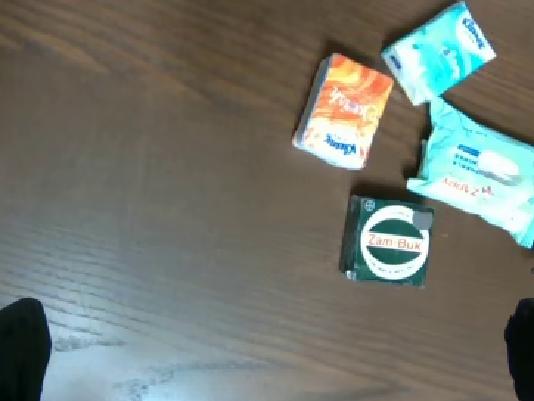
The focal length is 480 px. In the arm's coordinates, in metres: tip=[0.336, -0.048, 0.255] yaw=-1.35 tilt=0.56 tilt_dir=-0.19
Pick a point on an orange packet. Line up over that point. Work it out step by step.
Orange packet: at (350, 92)
Spot straight below the gripper: (184, 221)
Gap right in the picture ≈ 0.116 m
Gap up in the picture ≈ 0.095 m
Picture right, in the arm's axes = (cos(yaw), sin(yaw)) = (cos(-1.35), sin(-1.35)) = (0.219, -0.976)
Picture up, in the arm's axes = (-sin(yaw), cos(yaw)) = (0.976, 0.219)
Move = gap right × picture right + gap up × picture up = 0.116 × (0.219, -0.976) + 0.095 × (0.976, 0.219) = (0.118, -0.092) m
New position = tip + move = (0.336, -0.048) + (0.118, -0.092) = (0.454, -0.140) m
Distance to move = √(0.118² + (-0.092)²) = 0.150 m
Lined up to begin with (within 0.02 m)? 0.150 ≥ 0.02, so no
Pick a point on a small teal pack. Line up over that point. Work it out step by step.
Small teal pack: at (435, 58)
Spot straight below the gripper: (184, 221)
Gap right in the picture ≈ 0.186 m
Gap up in the picture ≈ 0.125 m
Picture right, in the arm's axes = (cos(yaw), sin(yaw)) = (cos(-1.35), sin(-1.35)) = (0.219, -0.976)
Picture up, in the arm's axes = (-sin(yaw), cos(yaw)) = (0.976, 0.219)
Move = gap right × picture right + gap up × picture up = 0.186 × (0.219, -0.976) + 0.125 × (0.976, 0.219) = (0.163, -0.154) m
New position = tip + move = (0.336, -0.048) + (0.163, -0.154) = (0.499, -0.202) m
Distance to move = √(0.163² + (-0.154)²) = 0.224 m
Lined up to begin with (within 0.02 m)? 0.224 ≥ 0.02, so no
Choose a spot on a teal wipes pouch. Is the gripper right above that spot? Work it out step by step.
Teal wipes pouch: at (487, 173)
Spot straight below the gripper: (184, 221)
Gap right in the picture ≈ 0.228 m
Gap up in the picture ≈ 0.037 m
Picture right, in the arm's axes = (cos(yaw), sin(yaw)) = (cos(-1.35), sin(-1.35)) = (0.219, -0.976)
Picture up, in the arm's axes = (-sin(yaw), cos(yaw)) = (0.976, 0.219)
Move = gap right × picture right + gap up × picture up = 0.228 × (0.219, -0.976) + 0.037 × (0.976, 0.219) = (0.086, -0.214) m
New position = tip + move = (0.336, -0.048) + (0.086, -0.214) = (0.422, -0.262) m
Distance to move = √(0.086² + (-0.214)²) = 0.231 m
Lined up (within 0.02 m)? 0.231 ≥ 0.02, so no
